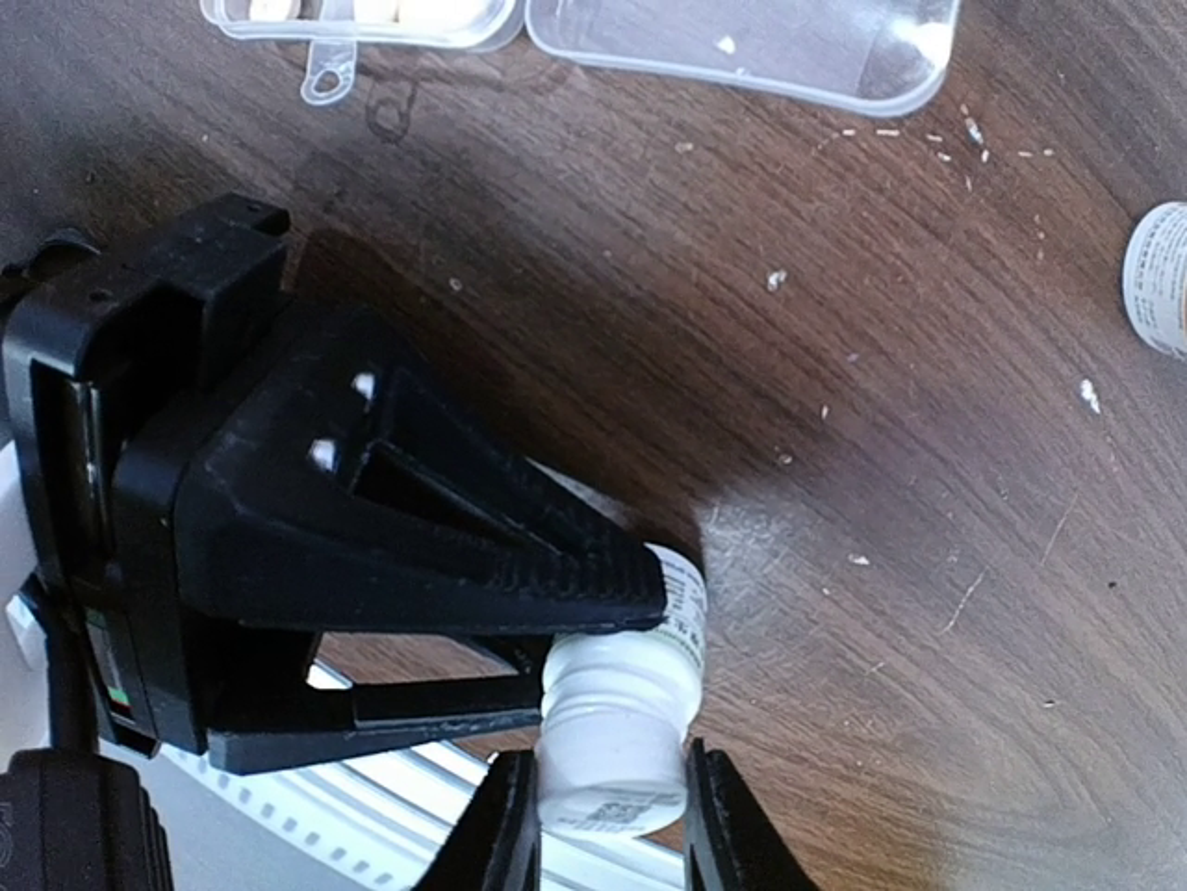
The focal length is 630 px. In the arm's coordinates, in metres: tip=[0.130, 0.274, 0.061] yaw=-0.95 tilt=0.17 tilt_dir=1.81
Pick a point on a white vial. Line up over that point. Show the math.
White vial: pixel (620, 691)
Spot straight below the gripper: (612, 778)
Offset right in the image ~ 0.000 m
Offset up in the image ~ 0.011 m
Image right, in the arm's axes = (cos(yaw), sin(yaw)) = (cos(-0.95), sin(-0.95)) = (0.582, -0.813)
Image up, in the arm's axes = (-sin(yaw), cos(yaw)) = (0.813, 0.582)
Move = offset right * image right + offset up * image up = 0.000 * (0.582, -0.813) + 0.011 * (0.813, 0.582) = (0.009, 0.006) m
Goal = tip + move = (0.130, 0.274) + (0.009, 0.006) = (0.139, 0.280) m
Length of the move = sqrt(0.009**2 + 0.006**2) = 0.011 m
Lined up before the move (within 0.02 m)? 0.011 < 0.02, so yes
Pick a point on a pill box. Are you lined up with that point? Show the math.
Pill box: pixel (867, 56)
Spot straight below the gripper: (612, 778)
Offset right in the image ~ 0.042 m
Offset up in the image ~ 0.115 m
Image right, in the arm's axes = (cos(yaw), sin(yaw)) = (cos(-0.95), sin(-0.95)) = (0.582, -0.813)
Image up, in the arm's axes = (-sin(yaw), cos(yaw)) = (0.813, 0.582)
Move = offset right * image right + offset up * image up = 0.042 * (0.582, -0.813) + 0.115 * (0.813, 0.582) = (0.118, 0.033) m
Goal = tip + move = (0.130, 0.274) + (0.118, 0.033) = (0.248, 0.307) m
Length of the move = sqrt(0.118**2 + 0.033**2) = 0.123 m
Lined up (within 0.02 m)? 0.123 >= 0.02, so no
